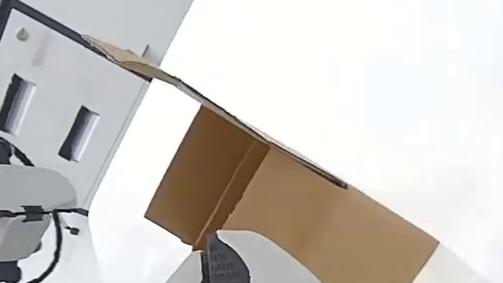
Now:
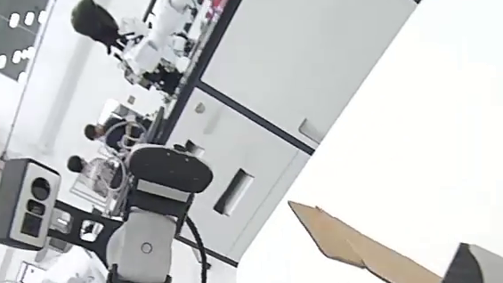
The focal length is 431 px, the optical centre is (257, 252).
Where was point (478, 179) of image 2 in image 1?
[312, 60]
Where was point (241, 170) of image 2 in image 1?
[84, 107]
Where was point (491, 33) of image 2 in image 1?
out of view
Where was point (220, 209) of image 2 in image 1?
[67, 154]
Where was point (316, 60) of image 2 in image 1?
out of view
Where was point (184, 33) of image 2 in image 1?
out of view
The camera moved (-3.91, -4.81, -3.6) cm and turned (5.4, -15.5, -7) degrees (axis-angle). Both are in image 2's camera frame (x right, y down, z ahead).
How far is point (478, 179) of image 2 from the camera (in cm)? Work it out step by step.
In image 1: (312, 60)
Lens distortion: small
Without the rotation = (312, 60) rotated by (-5.4, 15.5, 7) degrees = (456, 109)
Disparity in y = 109 - 179 = -70 px
Pixels from centre = 109 - 252 = -143 px
Depth = (focal length * move down - pixels from centre * move ahead) / disparity = (431 * (-4.81) - (-143) * (-3.6)) / (-70) = (-2073.11 - 514.8) / (-70) = -2587.91 / (-70) = 37.0 cm
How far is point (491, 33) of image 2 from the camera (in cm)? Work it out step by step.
In image 1: out of view, so can't triangulate
Depth: about 43.6 cm
